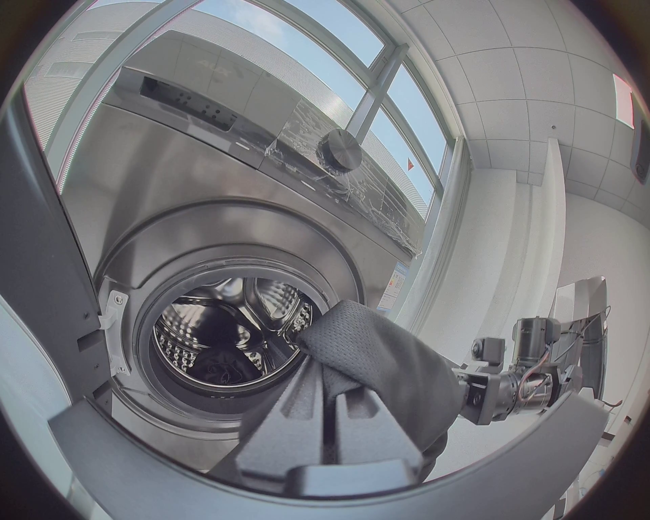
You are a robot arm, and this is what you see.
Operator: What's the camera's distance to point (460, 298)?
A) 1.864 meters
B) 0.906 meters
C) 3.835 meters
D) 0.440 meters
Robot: A
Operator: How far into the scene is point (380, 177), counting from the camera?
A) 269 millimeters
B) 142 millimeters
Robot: A
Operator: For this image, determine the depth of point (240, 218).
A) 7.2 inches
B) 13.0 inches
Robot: A
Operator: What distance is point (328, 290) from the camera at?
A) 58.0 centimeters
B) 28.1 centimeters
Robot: B
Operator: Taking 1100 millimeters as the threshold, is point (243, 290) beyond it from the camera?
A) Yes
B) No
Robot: B
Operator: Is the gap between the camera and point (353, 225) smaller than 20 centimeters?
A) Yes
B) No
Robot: B
